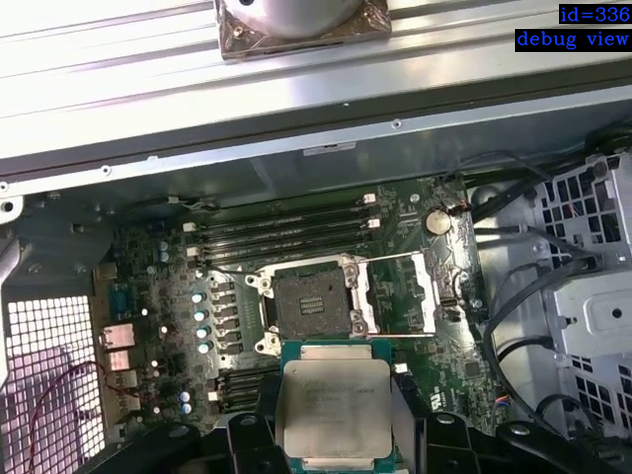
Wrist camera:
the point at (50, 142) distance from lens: 361 millimetres
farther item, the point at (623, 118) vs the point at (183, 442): the point at (623, 118)
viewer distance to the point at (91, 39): 368 millimetres
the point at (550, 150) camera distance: 314 millimetres
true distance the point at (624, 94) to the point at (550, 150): 142 millimetres
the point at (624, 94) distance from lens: 180 millimetres
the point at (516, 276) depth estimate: 336 millimetres
